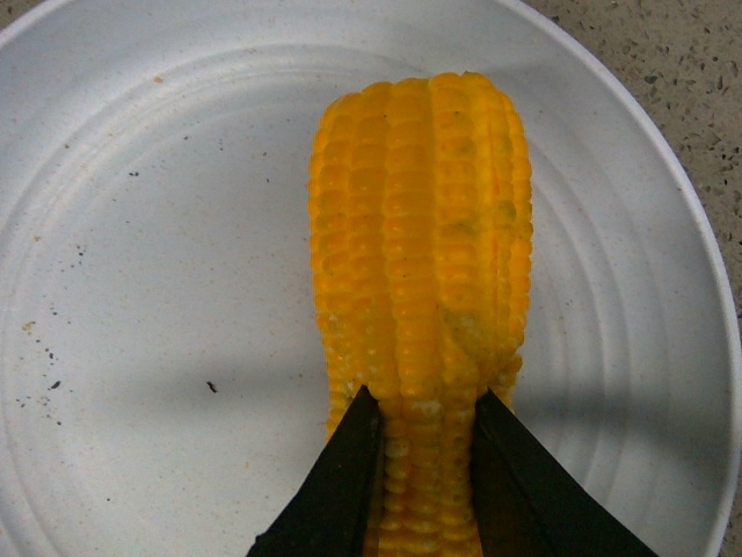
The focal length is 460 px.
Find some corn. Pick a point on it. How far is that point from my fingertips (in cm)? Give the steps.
Where the fingertips would meet: at (408, 387), depth ≈ 10.0 cm
Corn: at (421, 168), depth ≈ 8.8 cm
Ahead = object depth - fingertip depth = 8.8 - 10.0 = -1.2 cm
Right of the fingertips ≈ 0.2 cm
Down from the fingertips ≈ -4.4 cm
Total distance = sqrt(ahead^2 + right^2 + down^2) = sqrt((-1.2)^2 + 0.2^2 + (-4.4)^2) = 4.6 cm
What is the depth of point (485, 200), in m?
0.09
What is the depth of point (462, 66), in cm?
11.7
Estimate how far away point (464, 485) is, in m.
0.09
